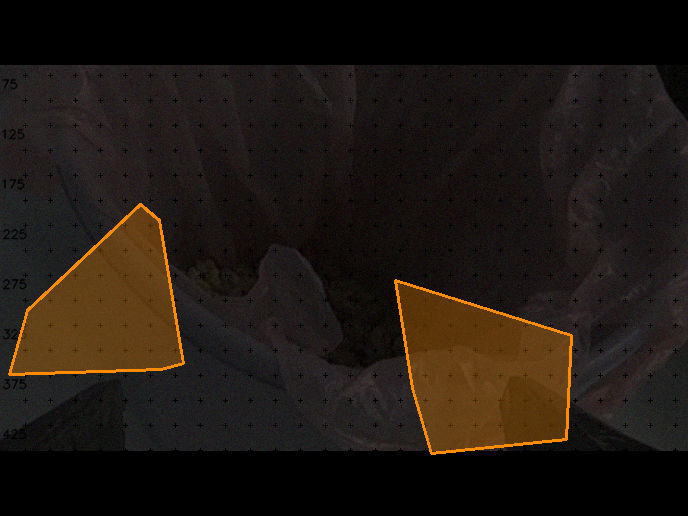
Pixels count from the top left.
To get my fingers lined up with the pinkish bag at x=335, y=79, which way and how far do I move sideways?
Right: 0.9 centimeters.
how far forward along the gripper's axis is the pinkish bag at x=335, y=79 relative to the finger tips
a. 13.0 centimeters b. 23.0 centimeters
b. 23.0 centimeters
